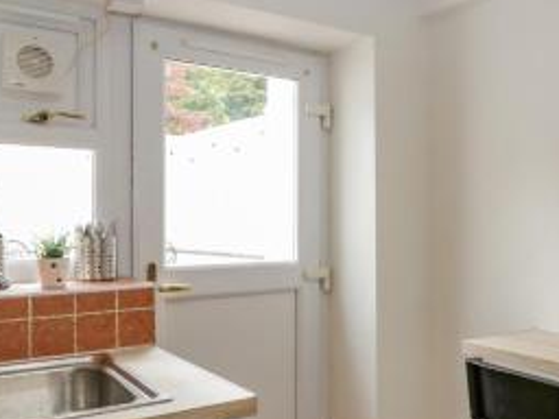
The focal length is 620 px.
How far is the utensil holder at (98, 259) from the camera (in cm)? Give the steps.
Edges: (95, 237), (95, 282)
Real size: about 14.2 cm
Apparent size = 282 - 237 = 45 px
Depth = focal length * real size / apparent size = 620 * 14.2 / 45 = 195.6 cm
